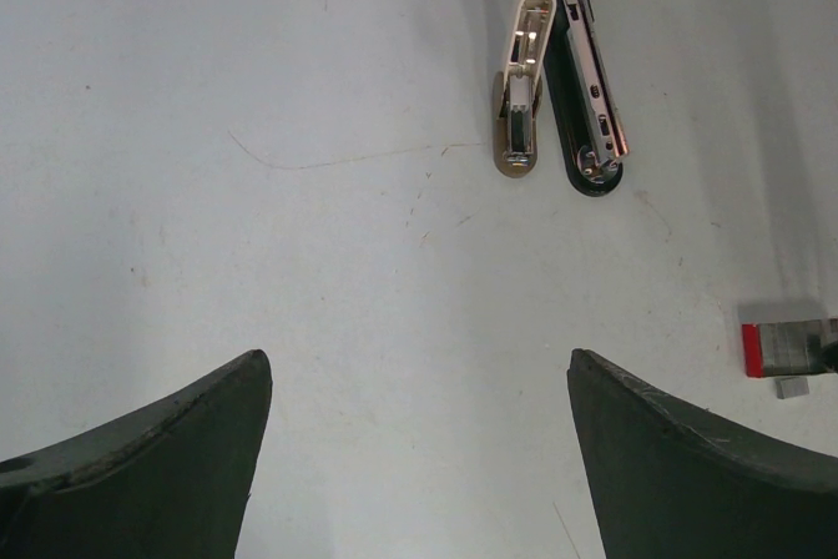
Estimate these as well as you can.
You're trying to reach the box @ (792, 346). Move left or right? right
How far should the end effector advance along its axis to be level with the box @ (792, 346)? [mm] 117
